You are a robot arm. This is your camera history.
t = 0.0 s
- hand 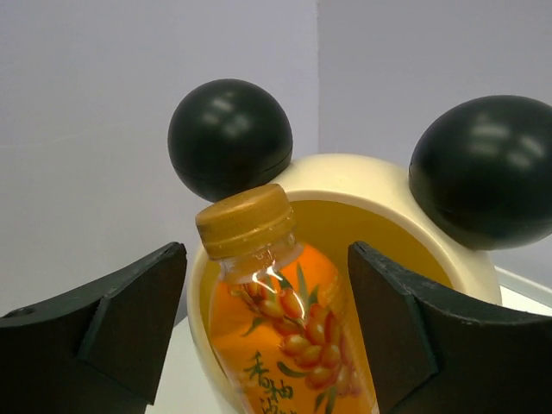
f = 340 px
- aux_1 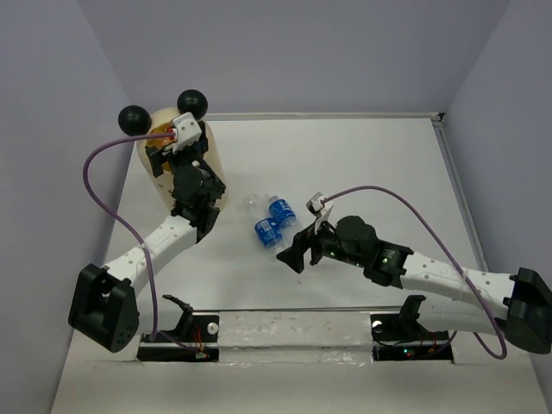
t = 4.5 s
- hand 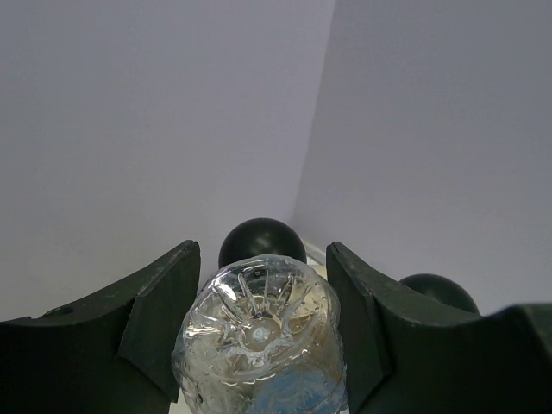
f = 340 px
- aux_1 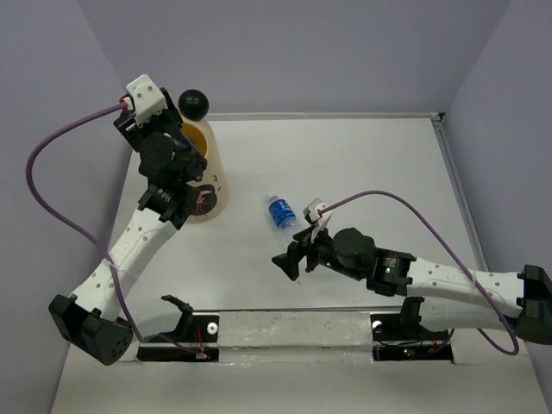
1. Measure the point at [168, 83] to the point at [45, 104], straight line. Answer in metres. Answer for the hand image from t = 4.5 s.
0.124 m
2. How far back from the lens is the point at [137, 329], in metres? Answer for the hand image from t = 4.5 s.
0.085 m
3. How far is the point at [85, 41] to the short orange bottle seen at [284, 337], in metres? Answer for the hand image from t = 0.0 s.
0.329 m
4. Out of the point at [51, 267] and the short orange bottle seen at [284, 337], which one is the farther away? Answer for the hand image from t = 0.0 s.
the point at [51, 267]
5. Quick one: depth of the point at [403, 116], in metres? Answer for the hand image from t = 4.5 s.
0.533 m
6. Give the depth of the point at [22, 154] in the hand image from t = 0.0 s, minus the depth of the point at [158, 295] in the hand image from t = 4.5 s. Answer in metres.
0.206 m
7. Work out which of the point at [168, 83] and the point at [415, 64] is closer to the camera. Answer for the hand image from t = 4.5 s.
the point at [168, 83]
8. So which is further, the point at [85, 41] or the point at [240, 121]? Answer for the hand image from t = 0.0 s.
the point at [85, 41]
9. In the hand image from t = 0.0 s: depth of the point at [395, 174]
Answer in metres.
0.186 m
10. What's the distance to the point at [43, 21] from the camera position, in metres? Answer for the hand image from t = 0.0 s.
0.280 m
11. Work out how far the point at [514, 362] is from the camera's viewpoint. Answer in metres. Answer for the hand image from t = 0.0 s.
0.051 m
